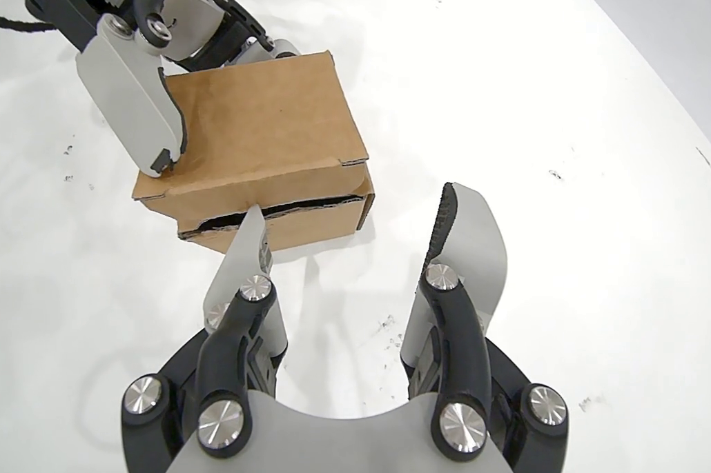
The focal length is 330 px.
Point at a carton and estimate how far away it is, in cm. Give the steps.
Pixel: (265, 148)
Opposite edges: (137, 177), (361, 141)
Span in the image = sqrt((361 - 137)^2 + (177 - 141)^2) = 227 px
Physical span: about 8.0 cm
Distance from the camera = focal length * physical span / span in the image = 330 * 8.0 / 227 = 11.6 cm
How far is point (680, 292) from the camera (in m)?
0.233
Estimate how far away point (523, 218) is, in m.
0.237
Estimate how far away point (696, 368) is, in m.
0.221
